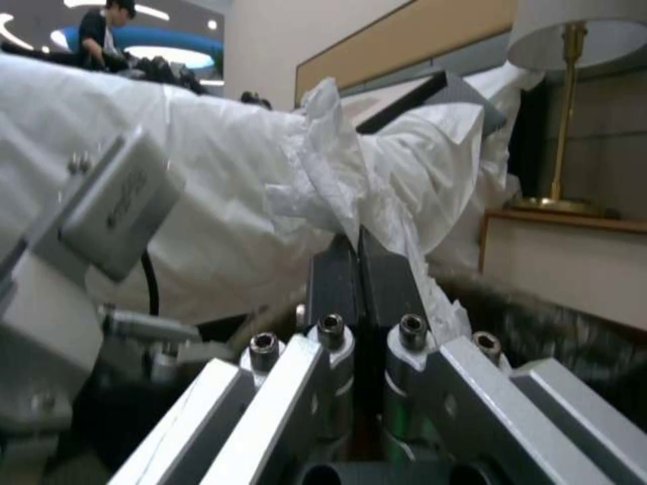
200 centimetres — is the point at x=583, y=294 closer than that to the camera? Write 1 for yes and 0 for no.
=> 1
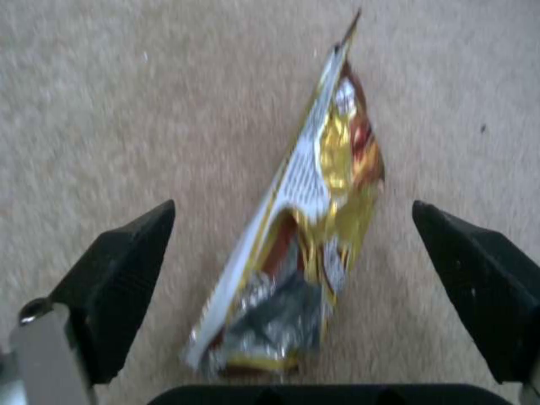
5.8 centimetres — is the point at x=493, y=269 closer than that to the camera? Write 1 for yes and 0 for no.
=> 0
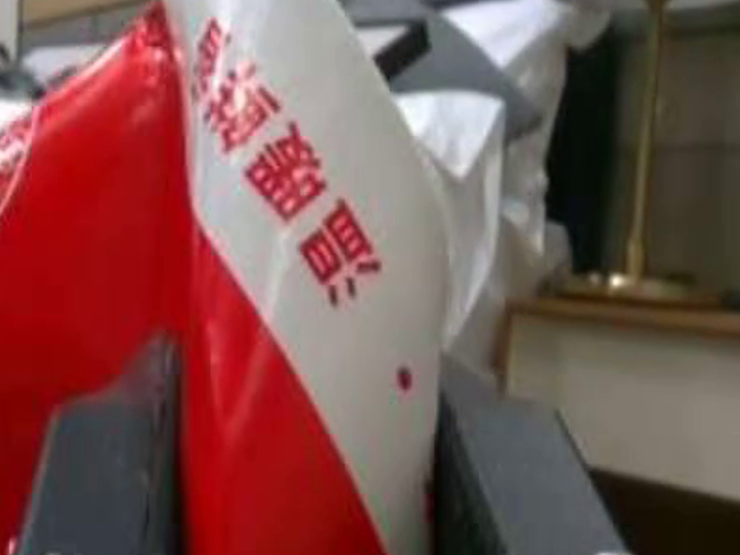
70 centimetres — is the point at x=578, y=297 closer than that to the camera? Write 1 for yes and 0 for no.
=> 0
